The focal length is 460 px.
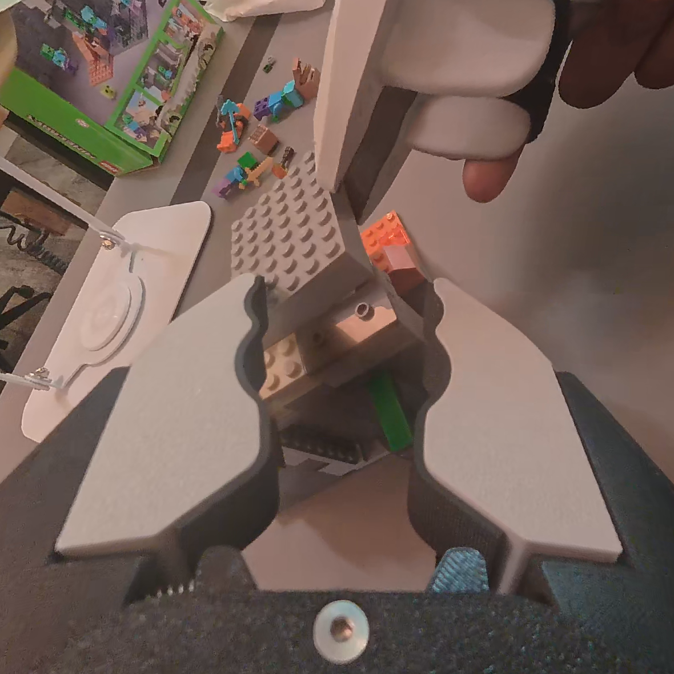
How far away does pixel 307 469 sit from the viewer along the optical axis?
22.4 cm

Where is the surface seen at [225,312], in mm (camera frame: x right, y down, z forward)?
(-26, -6, 108)

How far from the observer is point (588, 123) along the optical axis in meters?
0.220

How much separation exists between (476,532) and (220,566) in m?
0.035

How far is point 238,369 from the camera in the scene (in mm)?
92

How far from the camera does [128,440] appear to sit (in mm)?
77

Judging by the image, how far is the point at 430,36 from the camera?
121mm

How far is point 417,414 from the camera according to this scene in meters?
0.169

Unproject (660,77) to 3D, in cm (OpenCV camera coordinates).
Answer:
(10.6, -8.5, 14.3)

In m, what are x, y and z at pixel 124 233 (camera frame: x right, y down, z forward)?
(-0.208, -0.103, 0.453)

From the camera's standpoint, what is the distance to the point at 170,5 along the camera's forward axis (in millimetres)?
467

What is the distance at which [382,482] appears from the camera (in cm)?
21.6

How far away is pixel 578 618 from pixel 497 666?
0.046 ft

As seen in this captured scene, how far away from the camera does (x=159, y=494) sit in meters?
0.069

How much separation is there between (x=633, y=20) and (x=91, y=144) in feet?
1.611
